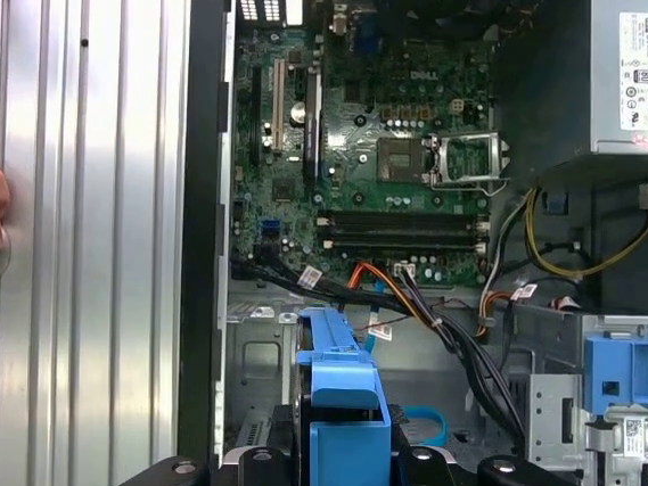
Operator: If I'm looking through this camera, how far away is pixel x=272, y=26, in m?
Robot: 0.438
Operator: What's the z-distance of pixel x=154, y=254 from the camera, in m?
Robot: 0.440
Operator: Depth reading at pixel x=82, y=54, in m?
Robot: 0.452
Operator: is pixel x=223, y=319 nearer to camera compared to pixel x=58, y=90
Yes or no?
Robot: Yes
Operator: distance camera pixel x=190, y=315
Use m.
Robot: 0.265
